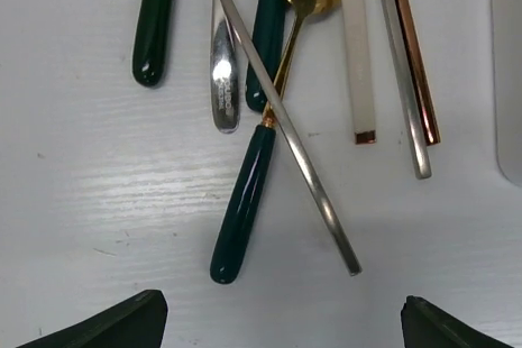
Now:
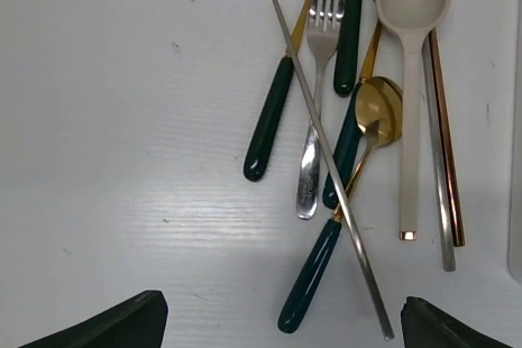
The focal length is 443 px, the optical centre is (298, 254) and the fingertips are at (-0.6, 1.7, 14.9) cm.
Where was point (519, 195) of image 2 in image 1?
[505, 65]
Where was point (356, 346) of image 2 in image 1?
[315, 289]
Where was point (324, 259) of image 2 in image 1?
[259, 183]
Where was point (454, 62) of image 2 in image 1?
out of view
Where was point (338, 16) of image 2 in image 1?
out of view
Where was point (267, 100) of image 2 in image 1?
out of view
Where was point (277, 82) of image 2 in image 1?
out of view
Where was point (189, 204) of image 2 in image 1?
[69, 129]
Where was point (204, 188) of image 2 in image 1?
[87, 104]
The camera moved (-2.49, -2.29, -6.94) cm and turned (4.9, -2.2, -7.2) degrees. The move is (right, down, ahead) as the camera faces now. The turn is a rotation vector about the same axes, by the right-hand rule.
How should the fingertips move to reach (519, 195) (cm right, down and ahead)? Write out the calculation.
In image 1: (505, 65)
Lens distortion: small
With the camera's turn undone = (505, 65) rotated by (-4.9, 2.2, 7.2) degrees = (539, 133)
Disparity in y = 133 - 195 = -62 px
Pixels from centre = 133 - 254 = -121 px
Depth = (focal length * move down - pixels from centre * move ahead) / disparity = (443 * (-2.29) - (-121) * (-6.94)) / (-62) = (-1014.47 - 839.74) / (-62) = -1854.21 / (-62) = 29.9 cm
Right of the camera = (x - centre x) * depth / focal length = (519 - 298) * 29.9 / 443 = 14.9 cm
Down from the camera = (y - centre y) * depth / focal length = (195 - 254) * 29.9 / 443 = -4.0 cm
From the fingertips = (right, down, depth) - fingertips = (14.9, -4.0, 29.9) - (-0.6, 1.7, 14.9) = (15.5, -5.7, 15.0) cm
Would closing now pinch that exact spot? no
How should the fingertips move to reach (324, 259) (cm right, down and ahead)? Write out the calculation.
In image 1: (259, 183)
Lens distortion: small
With the camera's turn undone = (259, 183) rotated by (-4.9, 2.2, 7.2) degrees = (283, 218)
Disparity in x = 283 - 324 = -41 px
Pixels from centre = 283 - 298 = -15 px
Depth = (focal length * move right - pixels from centre * move ahead) / disparity = (443 * (-2.49) - (-15) * (-6.94)) / (-41) = (-1103.07 - 104.1) / (-41) = -1207.17 / (-41) = 29.4 cm
Right of the camera = (x - centre x) * depth / focal length = (324 - 298) * 29.4 / 443 = 1.7 cm
Down from the camera = (y - centre y) * depth / focal length = (259 - 254) * 29.4 / 443 = 0.3 cm
From the fingertips = (right, down, depth) - fingertips = (1.7, 0.3, 29.4) - (-0.6, 1.7, 14.9) = (2.3, -1.4, 14.5) cm
Would closing now pinch that exact spot? no
